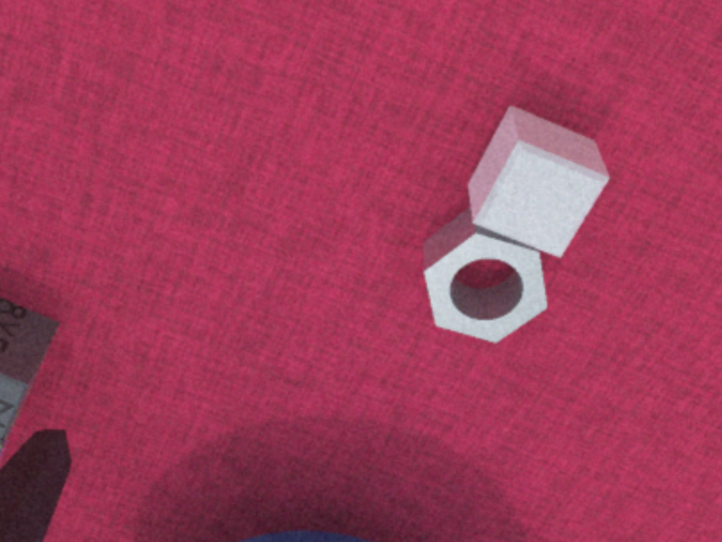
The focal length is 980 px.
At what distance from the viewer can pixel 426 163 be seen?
276 millimetres

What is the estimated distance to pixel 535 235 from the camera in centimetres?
25.7

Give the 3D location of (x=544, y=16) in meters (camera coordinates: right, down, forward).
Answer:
(0.047, -0.065, 0.253)

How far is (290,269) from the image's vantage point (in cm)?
29.5

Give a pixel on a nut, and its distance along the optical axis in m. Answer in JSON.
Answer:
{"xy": [481, 303], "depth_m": 0.290}

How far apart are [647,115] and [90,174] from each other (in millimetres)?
156

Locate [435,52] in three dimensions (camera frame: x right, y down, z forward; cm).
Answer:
(2.0, -5.7, 25.9)

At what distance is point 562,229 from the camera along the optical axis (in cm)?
25.6

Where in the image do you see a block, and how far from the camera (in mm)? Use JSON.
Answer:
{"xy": [537, 181], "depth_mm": 249}

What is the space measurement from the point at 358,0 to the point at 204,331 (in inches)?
4.53

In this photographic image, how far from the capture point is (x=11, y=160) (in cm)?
28.0

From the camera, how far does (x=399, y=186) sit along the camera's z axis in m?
0.280

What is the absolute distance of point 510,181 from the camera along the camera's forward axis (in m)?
0.249

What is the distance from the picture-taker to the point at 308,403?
0.322 metres
